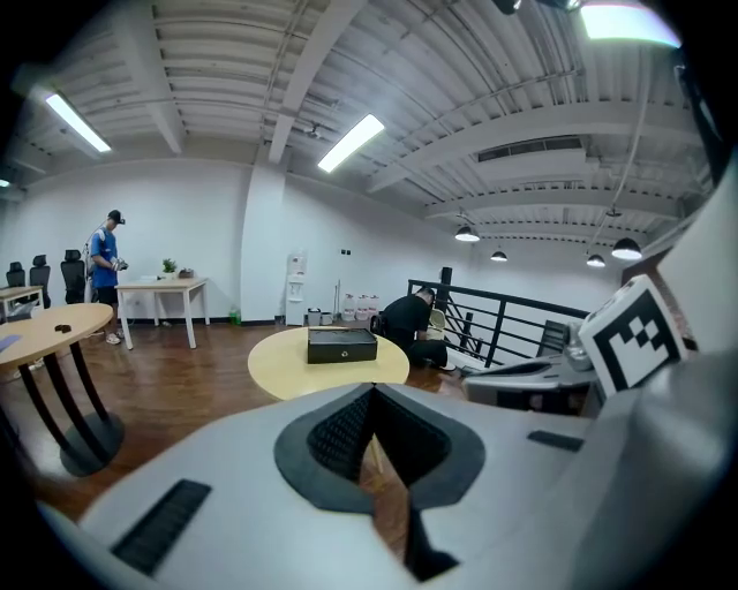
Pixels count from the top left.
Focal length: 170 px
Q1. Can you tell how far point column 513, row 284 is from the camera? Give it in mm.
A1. 4776 mm

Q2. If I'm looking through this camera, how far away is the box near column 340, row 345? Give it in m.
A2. 0.557 m

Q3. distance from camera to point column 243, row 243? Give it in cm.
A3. 219.2 cm

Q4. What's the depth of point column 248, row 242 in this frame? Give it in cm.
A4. 222.8 cm

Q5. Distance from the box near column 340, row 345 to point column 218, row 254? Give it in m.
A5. 2.878 m

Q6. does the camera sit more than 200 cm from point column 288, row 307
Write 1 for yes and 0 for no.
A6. 1

